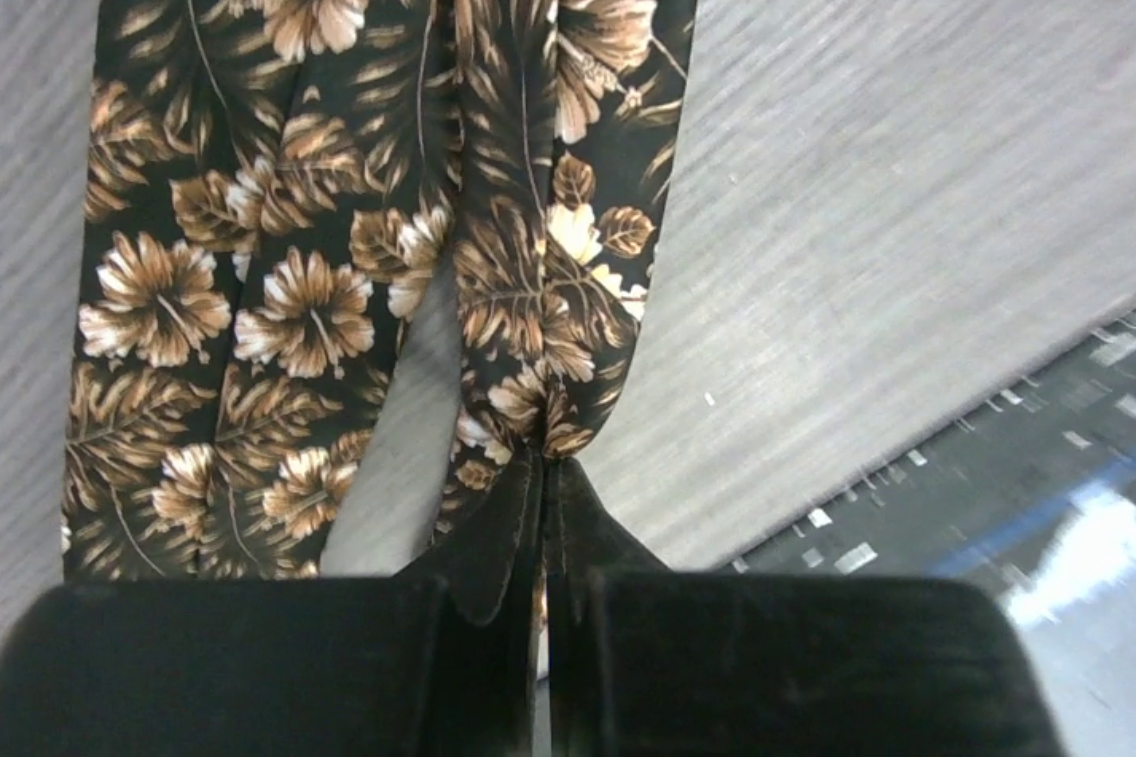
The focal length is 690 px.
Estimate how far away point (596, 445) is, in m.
0.163
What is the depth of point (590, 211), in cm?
11.5
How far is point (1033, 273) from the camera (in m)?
0.159
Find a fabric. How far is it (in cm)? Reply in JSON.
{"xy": [340, 134], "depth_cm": 10.4}
